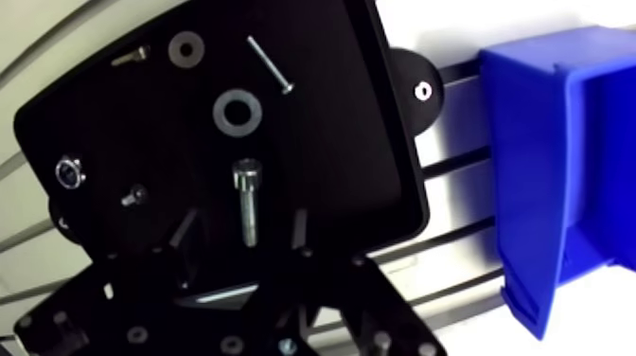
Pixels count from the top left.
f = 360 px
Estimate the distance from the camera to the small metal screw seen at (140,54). 14 centimeters
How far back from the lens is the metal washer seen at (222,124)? 17 centimeters
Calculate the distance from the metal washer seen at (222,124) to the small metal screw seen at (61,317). 11 centimeters
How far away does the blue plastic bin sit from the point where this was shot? 10 centimeters
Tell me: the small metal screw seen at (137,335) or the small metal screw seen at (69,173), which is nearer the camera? The small metal screw seen at (137,335)
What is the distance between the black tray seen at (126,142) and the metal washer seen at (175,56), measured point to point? 5 centimeters
